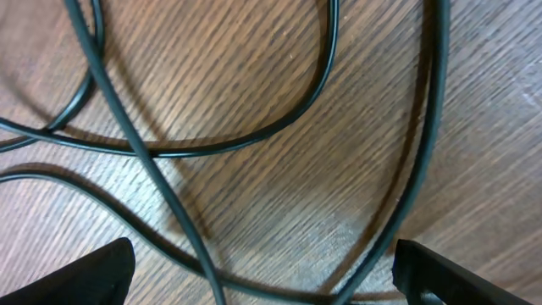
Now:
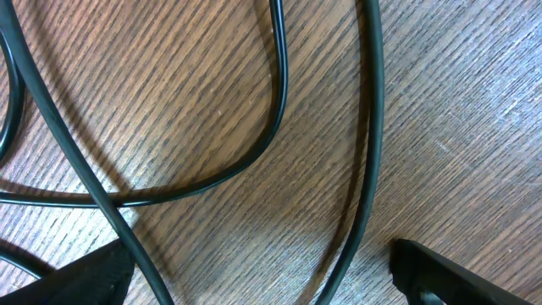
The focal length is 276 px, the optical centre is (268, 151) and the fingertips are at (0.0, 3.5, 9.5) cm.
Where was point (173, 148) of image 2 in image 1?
[242, 92]
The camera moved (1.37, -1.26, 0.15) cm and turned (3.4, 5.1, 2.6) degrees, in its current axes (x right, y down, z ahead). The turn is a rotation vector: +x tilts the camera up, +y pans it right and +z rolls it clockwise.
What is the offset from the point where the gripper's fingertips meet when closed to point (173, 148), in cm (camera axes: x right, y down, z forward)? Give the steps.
In image 1: (242, 92)
Lens distortion: small
With the camera's turn undone = (242, 92) rotated by (-3.4, -5.1, -2.6) degrees = (215, 110)
Disparity in x = 215 − 173 = 42 px
Pixels from centre = 215 − 268 = -53 px
Depth = (focal length × move right − pixels from centre × move ahead) / disparity = (276 × 1.37 − (-53) × 0.15) / 42 = (378.12 − (-7.95)) / 42 = 386.07 / 42 = 9.2 cm
Right of the camera = (x − centre x) × depth / focal length = (173 − 268) × 9.2 / 276 = -3.2 cm
Down from the camera = (y − centre y) × depth / focal length = (148 − 151) × 9.2 / 276 = -0.1 cm
From the fingertips = (right, down, depth) − fingertips = (-3.2, -0.1, 9.2) − (0.0, 3.5, 9.5) = (-3.2, -3.6, -0.3) cm
Between the fingers? no
